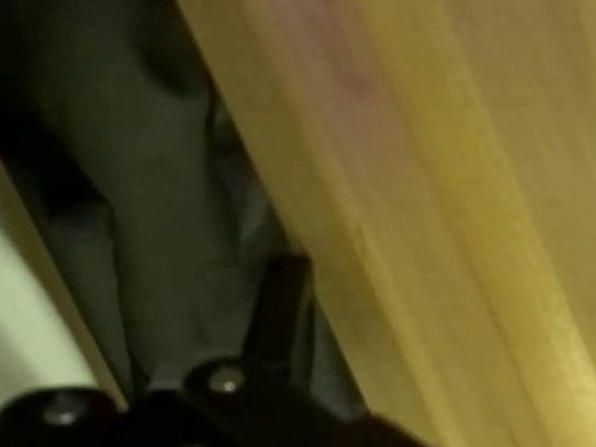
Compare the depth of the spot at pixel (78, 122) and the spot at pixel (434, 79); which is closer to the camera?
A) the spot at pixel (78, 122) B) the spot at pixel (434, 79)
B)
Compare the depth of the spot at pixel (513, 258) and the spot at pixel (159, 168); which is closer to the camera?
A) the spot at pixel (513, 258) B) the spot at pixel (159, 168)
A)
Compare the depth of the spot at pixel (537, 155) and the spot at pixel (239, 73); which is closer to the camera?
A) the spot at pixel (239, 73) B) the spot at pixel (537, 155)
A)
